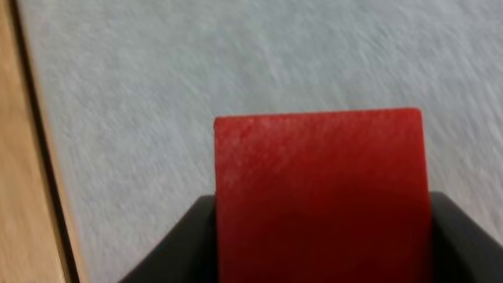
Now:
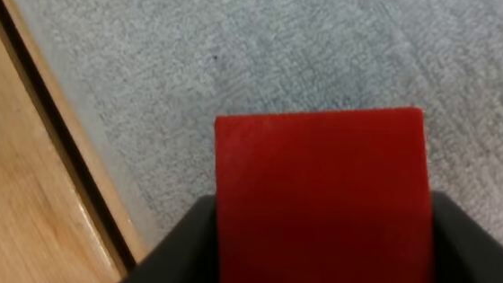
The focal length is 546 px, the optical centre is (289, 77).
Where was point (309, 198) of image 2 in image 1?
moved
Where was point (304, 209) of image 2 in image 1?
moved
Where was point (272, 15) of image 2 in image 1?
hidden
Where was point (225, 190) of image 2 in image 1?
on the gripper
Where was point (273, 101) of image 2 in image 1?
out of view
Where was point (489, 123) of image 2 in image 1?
out of view
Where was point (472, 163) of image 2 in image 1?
out of view
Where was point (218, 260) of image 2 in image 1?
on the gripper
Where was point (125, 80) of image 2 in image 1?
out of view
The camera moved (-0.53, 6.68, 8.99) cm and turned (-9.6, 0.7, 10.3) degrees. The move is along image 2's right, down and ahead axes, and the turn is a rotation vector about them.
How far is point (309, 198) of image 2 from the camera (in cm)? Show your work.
Same point in image 1: it moved, so can't triangulate
Depth by eye ≈ 9.6 cm
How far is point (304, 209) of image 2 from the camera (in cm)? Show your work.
Same point in image 1: it moved, so can't triangulate
Depth by eye ≈ 9.6 cm
